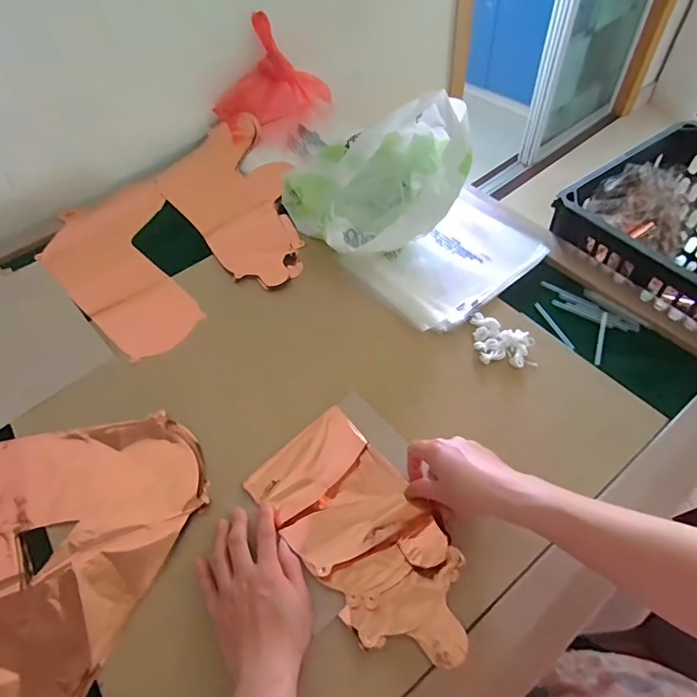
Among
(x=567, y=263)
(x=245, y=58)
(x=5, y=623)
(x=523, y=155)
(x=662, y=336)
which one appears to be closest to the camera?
(x=5, y=623)

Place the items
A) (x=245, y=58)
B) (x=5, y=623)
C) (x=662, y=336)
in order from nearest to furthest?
(x=5, y=623) < (x=662, y=336) < (x=245, y=58)

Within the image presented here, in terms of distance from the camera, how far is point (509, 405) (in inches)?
20.99

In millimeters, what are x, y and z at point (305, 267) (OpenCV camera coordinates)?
(-64, -120, 666)

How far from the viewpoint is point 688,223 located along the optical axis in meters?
0.784

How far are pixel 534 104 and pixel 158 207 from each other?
1.779m

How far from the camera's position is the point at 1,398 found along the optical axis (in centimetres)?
58.7

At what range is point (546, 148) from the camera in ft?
6.622

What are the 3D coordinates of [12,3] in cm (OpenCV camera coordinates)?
(-49.1, -50.4, 65.0)

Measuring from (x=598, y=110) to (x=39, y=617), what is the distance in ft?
8.953

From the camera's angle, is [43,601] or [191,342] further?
[191,342]

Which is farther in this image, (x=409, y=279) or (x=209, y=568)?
(x=409, y=279)

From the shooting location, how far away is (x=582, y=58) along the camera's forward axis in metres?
1.864

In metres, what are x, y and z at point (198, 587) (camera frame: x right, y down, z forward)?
(-0.140, 0.225, 0.418)

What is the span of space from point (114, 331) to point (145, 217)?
0.848 feet

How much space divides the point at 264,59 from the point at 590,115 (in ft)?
6.313

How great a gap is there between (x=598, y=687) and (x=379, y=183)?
73.0 centimetres

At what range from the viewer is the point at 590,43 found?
182.6cm

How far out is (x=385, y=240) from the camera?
64.0 cm

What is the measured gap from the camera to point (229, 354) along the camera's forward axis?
23.66 inches

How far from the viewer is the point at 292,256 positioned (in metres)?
0.674

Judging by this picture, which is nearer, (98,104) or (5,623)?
(5,623)

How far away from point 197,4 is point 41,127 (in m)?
0.348
